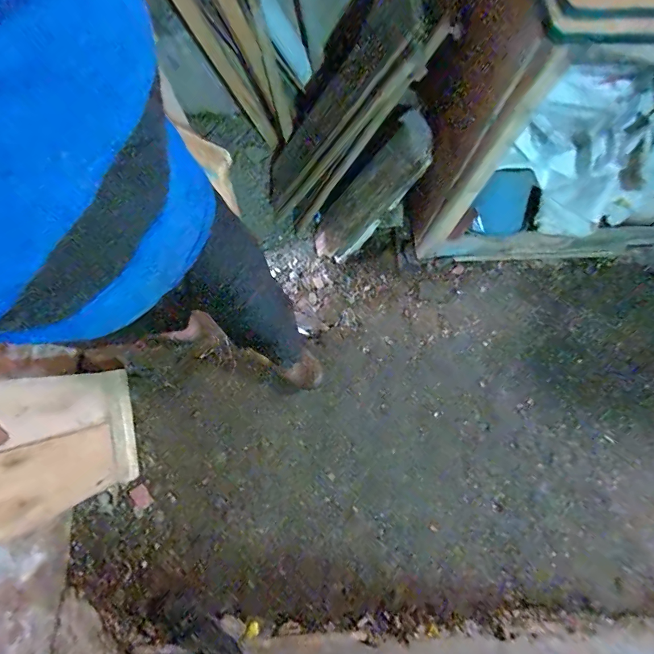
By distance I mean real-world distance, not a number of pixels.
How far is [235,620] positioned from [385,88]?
5.010 ft

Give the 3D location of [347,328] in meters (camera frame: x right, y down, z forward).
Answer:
(0.071, 0.005, 1.290)

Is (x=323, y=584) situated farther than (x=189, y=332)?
No

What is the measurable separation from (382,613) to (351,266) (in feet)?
3.560

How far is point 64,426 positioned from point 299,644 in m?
0.862

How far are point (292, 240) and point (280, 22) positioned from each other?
2.113 feet

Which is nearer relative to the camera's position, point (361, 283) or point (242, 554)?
point (242, 554)

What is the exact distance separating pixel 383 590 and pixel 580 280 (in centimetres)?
120.1

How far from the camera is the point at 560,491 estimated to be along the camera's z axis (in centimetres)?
117.1

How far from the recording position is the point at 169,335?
4.120ft

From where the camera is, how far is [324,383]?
4.148 feet

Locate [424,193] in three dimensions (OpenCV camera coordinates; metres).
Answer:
(0.302, -0.413, 1.172)

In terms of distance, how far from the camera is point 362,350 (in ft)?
4.156

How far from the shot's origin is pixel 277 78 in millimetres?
1185

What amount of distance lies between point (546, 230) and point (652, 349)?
0.557 metres

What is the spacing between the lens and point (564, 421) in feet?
4.089

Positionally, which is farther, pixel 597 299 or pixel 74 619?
pixel 597 299

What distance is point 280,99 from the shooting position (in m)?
1.222

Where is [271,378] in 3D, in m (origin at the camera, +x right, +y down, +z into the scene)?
(-0.188, 0.174, 1.282)

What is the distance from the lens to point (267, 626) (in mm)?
1062

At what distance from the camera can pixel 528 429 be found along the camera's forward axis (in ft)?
4.055
